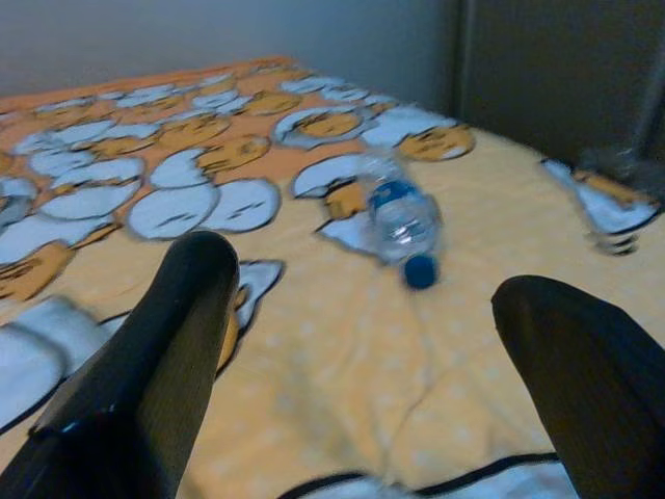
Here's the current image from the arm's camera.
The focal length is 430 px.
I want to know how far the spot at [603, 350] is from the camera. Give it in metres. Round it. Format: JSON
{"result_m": 0.07}
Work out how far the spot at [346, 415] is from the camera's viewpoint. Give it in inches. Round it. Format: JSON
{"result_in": 11}
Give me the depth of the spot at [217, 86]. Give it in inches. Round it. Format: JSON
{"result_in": 41}
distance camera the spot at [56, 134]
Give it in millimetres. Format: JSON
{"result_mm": 819}
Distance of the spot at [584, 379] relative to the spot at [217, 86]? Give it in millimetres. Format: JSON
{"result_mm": 1104}
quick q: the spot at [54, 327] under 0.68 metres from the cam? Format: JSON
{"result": true}
